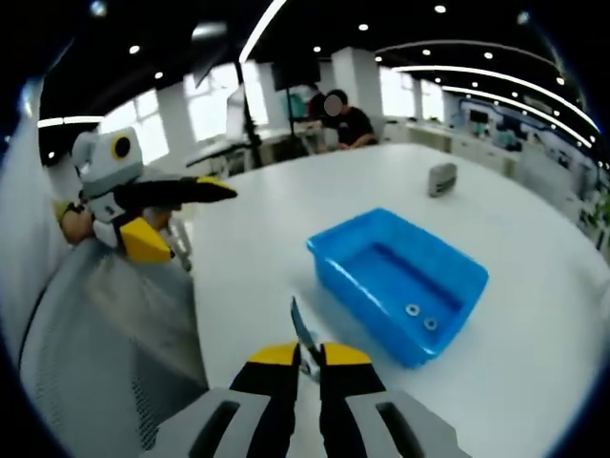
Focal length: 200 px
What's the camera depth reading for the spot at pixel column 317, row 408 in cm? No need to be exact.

12

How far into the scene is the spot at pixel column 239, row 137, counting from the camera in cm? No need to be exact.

69

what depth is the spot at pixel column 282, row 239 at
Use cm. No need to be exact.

32

